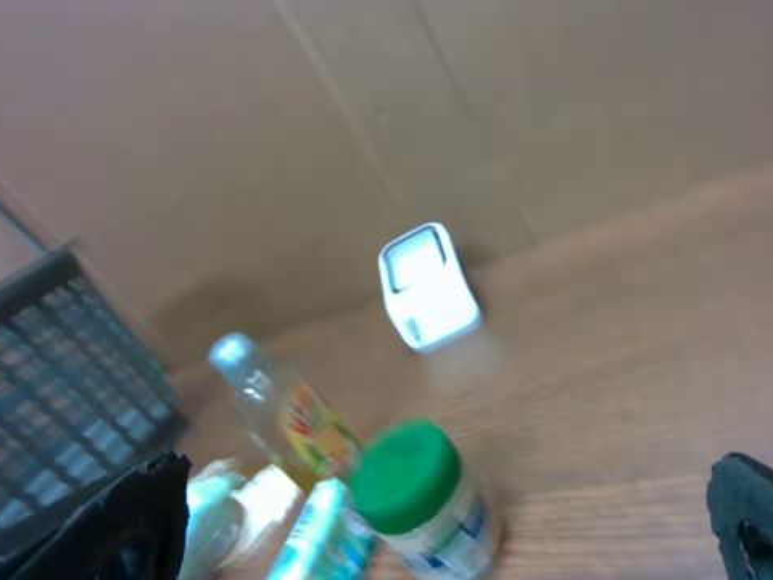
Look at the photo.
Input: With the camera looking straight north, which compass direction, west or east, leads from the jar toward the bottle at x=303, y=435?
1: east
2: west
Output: 2
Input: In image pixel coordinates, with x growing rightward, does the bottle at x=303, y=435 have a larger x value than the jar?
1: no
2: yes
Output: 1
